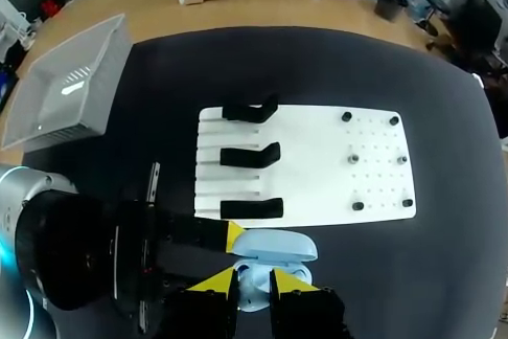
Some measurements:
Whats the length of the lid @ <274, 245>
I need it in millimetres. close to 44 mm
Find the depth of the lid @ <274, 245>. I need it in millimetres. Roughly 116 mm.
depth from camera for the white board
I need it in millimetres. I'd estimate 265 mm.
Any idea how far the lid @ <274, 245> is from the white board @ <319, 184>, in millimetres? Roughly 166 mm in a straight line.
